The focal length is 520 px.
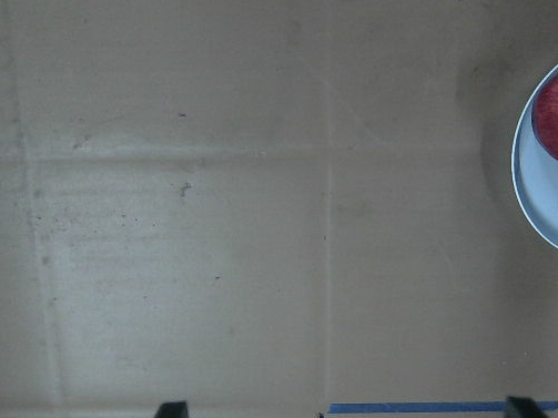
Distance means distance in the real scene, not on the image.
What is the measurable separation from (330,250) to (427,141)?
0.404ft

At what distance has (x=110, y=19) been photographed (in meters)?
0.417

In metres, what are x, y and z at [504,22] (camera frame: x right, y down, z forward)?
(0.178, -0.148, 0.404)

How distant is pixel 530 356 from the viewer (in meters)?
0.457

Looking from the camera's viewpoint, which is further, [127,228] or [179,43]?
[127,228]

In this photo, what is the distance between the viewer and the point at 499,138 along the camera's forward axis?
421mm

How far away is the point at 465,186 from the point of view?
1.412 feet

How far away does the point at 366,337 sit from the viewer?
0.459m

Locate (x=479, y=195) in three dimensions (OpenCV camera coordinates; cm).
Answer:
(17.1, -1.1, 43.1)

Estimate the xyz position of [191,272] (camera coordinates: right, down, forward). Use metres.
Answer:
(-0.077, 0.056, 0.454)

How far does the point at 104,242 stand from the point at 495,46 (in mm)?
363

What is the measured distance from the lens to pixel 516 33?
15.96 inches

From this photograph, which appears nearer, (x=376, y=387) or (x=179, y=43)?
(x=179, y=43)

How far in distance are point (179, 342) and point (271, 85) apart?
0.788 ft

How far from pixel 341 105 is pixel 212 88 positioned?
0.346ft

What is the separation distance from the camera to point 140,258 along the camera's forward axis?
454mm

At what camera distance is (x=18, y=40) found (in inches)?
16.66

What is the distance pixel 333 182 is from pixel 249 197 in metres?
0.073

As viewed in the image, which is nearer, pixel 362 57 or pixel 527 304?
pixel 362 57

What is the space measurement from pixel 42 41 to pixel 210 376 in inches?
12.47

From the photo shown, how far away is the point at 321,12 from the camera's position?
0.409 m
